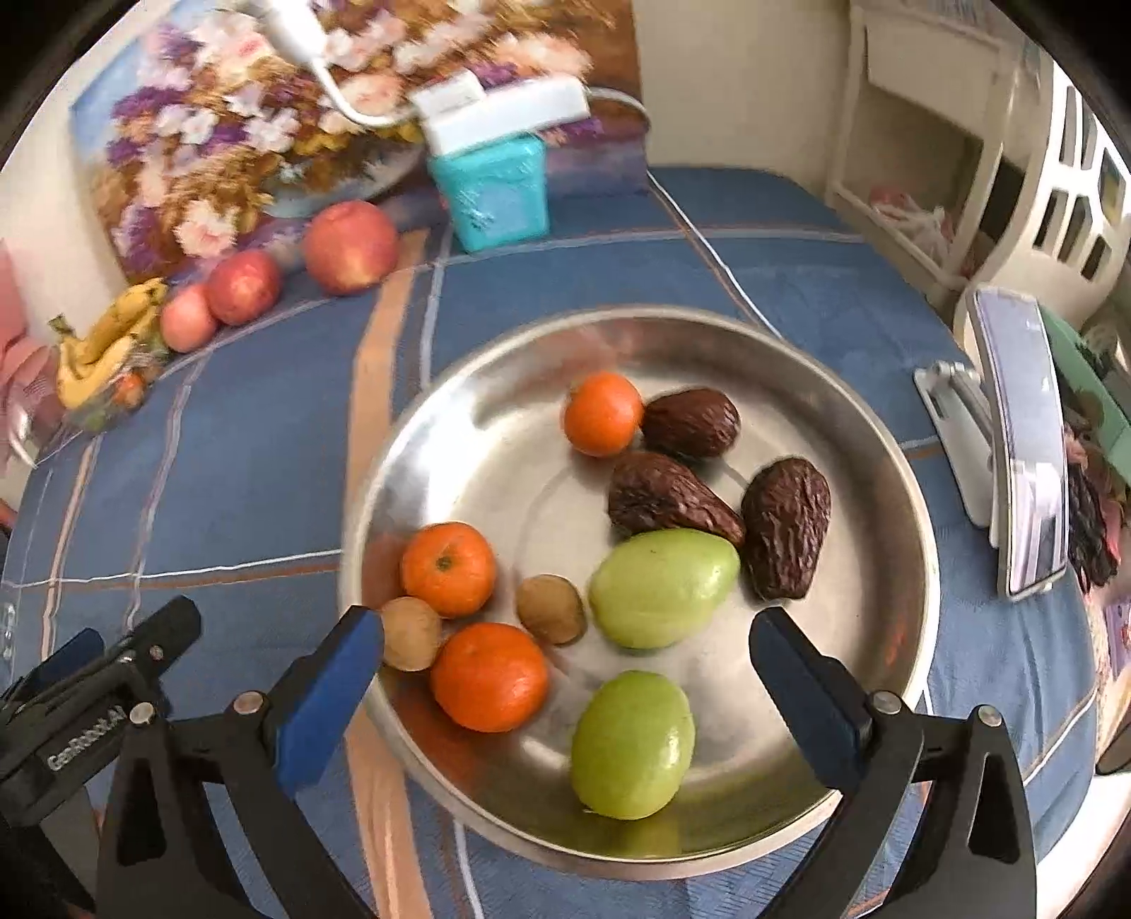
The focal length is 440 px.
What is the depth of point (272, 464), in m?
0.214
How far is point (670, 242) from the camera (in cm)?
28.3
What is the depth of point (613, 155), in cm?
30.5
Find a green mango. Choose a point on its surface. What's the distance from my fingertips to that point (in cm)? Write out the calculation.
Where the fingertips would meet: at (567, 604), depth ~ 12.9 cm
Green mango: at (657, 588), depth ~ 13.2 cm
Ahead = object depth - fingertip depth = 13.2 - 12.9 = 0.3 cm
Right of the fingertips ~ 2.9 cm
Down from the fingertips ~ -0.4 cm
Straight-line distance = sqrt(ahead**2 + right**2 + down**2) = sqrt(0.3**2 + 2.9**2 + (-0.4)**2) = 2.9 cm
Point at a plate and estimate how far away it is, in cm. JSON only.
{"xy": [481, 451], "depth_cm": 19.7}
